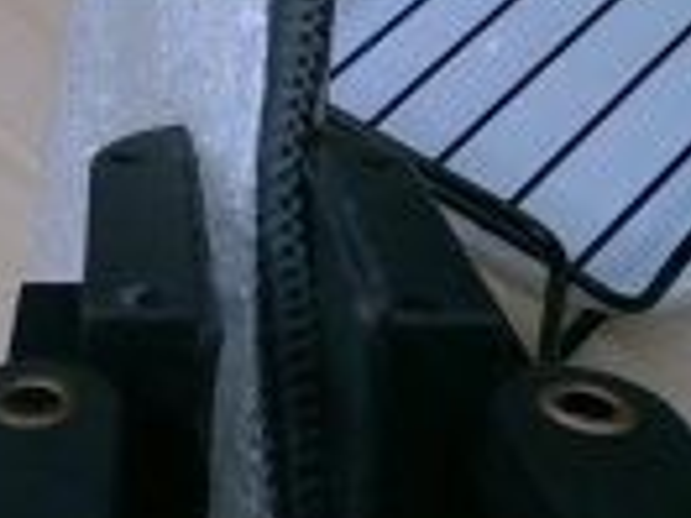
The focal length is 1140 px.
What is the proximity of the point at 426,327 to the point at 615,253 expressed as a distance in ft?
0.551

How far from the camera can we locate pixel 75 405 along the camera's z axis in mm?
69

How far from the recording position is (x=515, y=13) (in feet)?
1.012

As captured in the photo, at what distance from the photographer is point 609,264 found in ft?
0.761

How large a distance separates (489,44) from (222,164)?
210mm

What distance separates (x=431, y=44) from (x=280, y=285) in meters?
0.223

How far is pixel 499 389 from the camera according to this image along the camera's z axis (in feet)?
0.246

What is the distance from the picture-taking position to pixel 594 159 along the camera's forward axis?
0.278m

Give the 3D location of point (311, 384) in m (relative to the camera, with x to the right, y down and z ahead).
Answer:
(-0.003, 0.009, 0.087)

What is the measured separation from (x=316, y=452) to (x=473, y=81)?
0.220 metres

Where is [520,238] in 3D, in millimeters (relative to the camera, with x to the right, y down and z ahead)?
(32, -5, 227)

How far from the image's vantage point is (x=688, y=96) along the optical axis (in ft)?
0.944

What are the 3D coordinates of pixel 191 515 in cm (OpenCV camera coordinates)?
(-1.1, 1.8, 8.0)

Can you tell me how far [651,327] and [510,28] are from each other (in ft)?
0.299

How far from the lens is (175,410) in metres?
0.077

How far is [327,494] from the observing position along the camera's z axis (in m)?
0.086

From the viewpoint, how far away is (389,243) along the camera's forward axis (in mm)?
84
